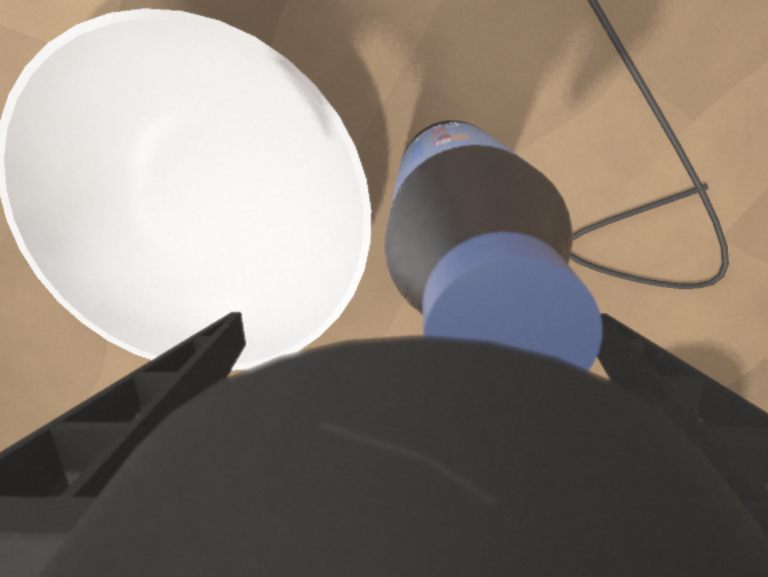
Wrist camera up/down from the gripper axis toward the point at (395,159): Up.
the bowl located at (182,185) observed depth: 22.0 cm.
the bowl located at (182,185) lateral side vs the fingertips: Left.
tool tip to the bottle located at (493,267): 5.5 cm.
hand lateral shift for the point at (679,34): Right: 11.3 cm.
the point at (395,159) left/right of gripper: Left.
tool-frame up/down offset to the bowl located at (182,185): Up: 1.6 cm.
